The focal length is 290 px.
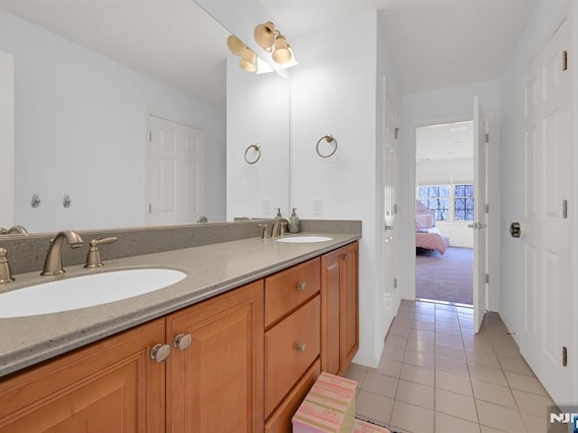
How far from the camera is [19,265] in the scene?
2.71ft

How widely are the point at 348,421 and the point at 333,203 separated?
4.37 feet

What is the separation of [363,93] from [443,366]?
6.35 feet

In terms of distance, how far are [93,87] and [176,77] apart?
40cm

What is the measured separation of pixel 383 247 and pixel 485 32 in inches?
72.9

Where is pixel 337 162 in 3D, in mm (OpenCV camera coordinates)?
(347, -393, 2111)

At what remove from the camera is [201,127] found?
4.75 feet

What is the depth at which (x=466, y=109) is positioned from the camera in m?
3.17

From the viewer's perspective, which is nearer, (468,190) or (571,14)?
(571,14)

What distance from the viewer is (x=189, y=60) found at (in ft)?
4.59

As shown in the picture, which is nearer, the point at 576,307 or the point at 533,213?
the point at 576,307

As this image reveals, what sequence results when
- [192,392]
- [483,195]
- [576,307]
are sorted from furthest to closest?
[483,195] > [576,307] > [192,392]

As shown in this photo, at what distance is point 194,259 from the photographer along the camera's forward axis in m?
1.09

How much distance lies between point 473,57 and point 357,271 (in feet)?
7.38

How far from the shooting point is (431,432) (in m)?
1.39

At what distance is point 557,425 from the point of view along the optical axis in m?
1.43

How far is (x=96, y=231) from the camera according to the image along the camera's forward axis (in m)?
1.02

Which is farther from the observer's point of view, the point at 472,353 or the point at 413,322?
the point at 413,322

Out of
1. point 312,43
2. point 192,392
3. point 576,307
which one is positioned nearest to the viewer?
point 192,392

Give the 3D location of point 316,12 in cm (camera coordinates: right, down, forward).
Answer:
(19, -140, 201)

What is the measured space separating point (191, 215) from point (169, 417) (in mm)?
931

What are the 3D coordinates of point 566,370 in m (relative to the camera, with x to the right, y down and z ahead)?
(1.35, 0.75, 1.44)

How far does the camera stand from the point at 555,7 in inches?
63.5
